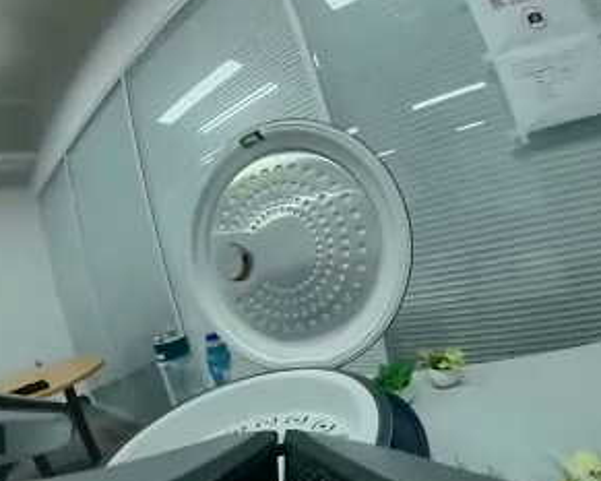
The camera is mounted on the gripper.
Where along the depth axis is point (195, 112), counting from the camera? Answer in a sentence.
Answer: Its depth is about 1.321 m.
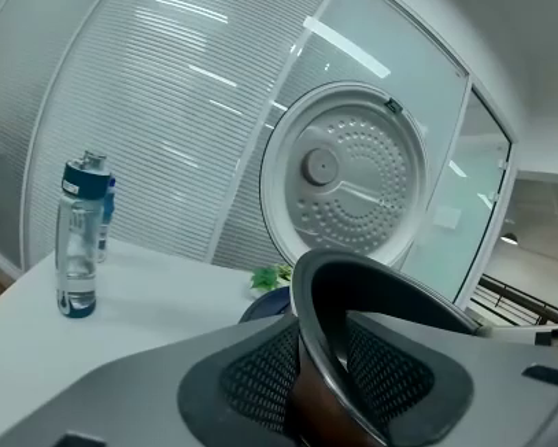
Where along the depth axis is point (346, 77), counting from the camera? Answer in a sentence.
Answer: Its depth is about 0.828 m.
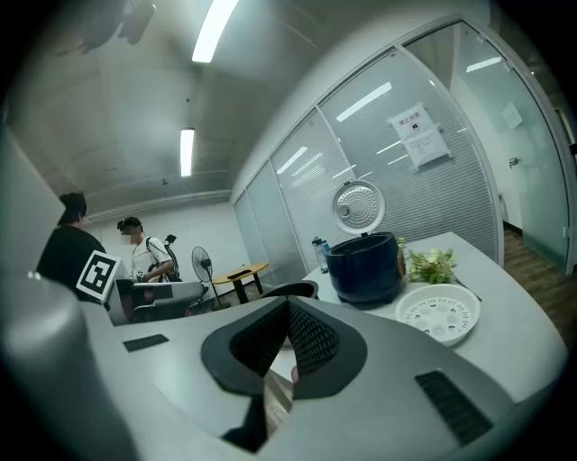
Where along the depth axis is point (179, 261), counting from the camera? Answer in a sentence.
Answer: Its depth is about 2.772 m.
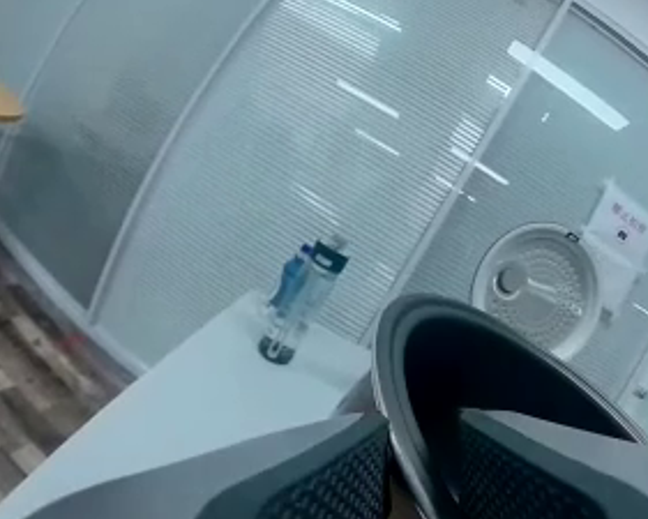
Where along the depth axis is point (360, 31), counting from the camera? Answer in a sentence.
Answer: Its depth is about 1.215 m.
